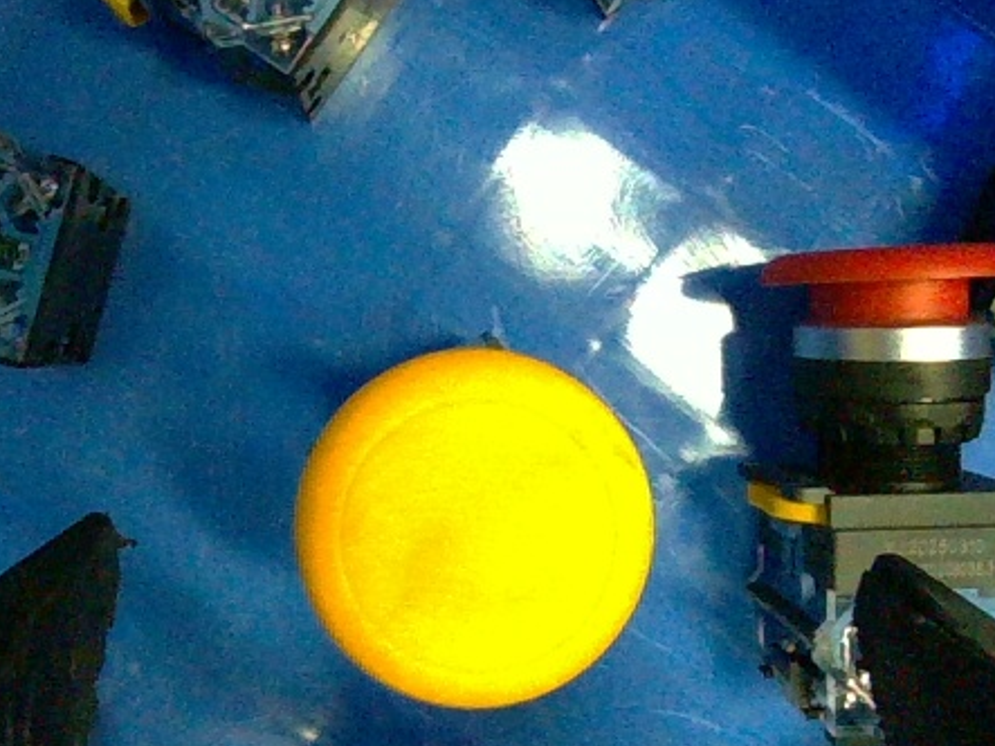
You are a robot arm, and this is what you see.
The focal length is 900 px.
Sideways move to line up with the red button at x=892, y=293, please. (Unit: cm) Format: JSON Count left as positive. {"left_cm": -6.4}
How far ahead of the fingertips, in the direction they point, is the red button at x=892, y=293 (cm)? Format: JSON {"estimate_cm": 4.3}
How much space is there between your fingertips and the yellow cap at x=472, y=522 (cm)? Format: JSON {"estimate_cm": 1.5}
